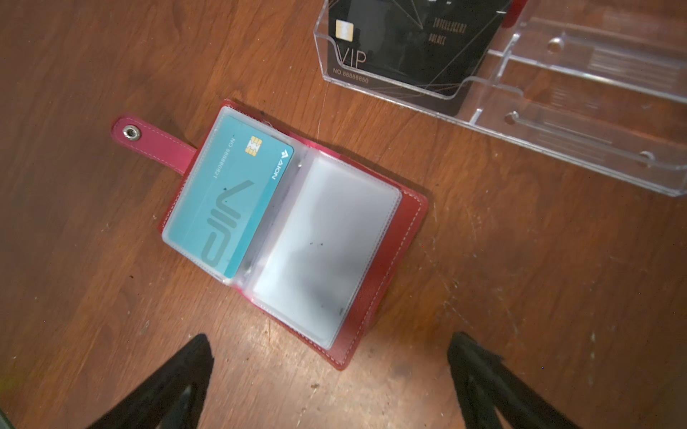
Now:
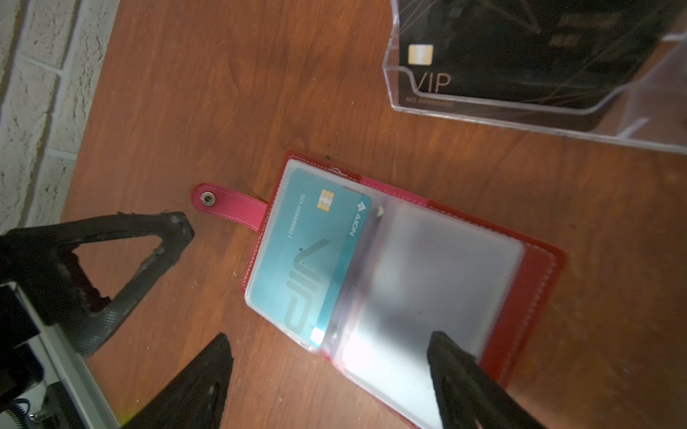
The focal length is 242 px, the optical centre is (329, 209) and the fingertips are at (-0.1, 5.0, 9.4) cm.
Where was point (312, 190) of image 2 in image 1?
[242, 135]
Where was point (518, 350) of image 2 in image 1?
[390, 274]
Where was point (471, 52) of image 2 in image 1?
[381, 38]
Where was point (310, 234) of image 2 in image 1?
[235, 175]
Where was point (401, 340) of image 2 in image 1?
[305, 269]
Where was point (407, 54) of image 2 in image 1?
[335, 28]
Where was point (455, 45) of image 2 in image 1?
[370, 30]
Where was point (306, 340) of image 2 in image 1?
[221, 273]
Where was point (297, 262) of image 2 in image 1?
[220, 201]
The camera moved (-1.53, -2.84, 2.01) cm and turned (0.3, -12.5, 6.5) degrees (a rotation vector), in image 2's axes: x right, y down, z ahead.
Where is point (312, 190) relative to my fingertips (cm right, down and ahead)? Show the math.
Match in image 1: (242, 135)
Lens distortion: small, but non-square pixels can throw off triangulation
Estimated depth: about 14.7 cm
Right of the camera = (x - centre x) * depth / focal length = (312 - 329) * 14.7 / 242 = -1.0 cm
Down from the camera = (y - centre y) * depth / focal length = (190 - 209) * 14.7 / 242 = -1.2 cm
From the fingertips = (right, down, depth) - fingertips = (-1.0, -1.2, 14.7) - (-0.1, 5.0, 9.4) = (-0.9, -6.2, 5.3) cm
Between the fingers? no
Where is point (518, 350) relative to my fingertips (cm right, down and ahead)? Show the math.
Match in image 1: (390, 274)
Lens distortion: small
With the camera's turn undone = (390, 274) rotated by (-0.3, 12.5, -6.5) degrees = (458, 270)
Shift in y = 270 - 350 = -80 px
Pixels from centre = 270 - 209 = 61 px
Depth = (focal length * move down - pixels from centre * move ahead) / shift = (242 * (-2.84) - 61 * 2.01) / (-80) = (-687.28 - 122.61) / (-80) = -809.89 / (-80) = 10.1 cm
Right of the camera: about 7.9 cm
Down from the camera: about 5.6 cm
From the fingertips = (right, down, depth) - fingertips = (7.9, 5.6, 10.1) - (-0.1, 5.0, 9.4) = (8.0, 0.6, 0.7) cm
Between the fingers? no
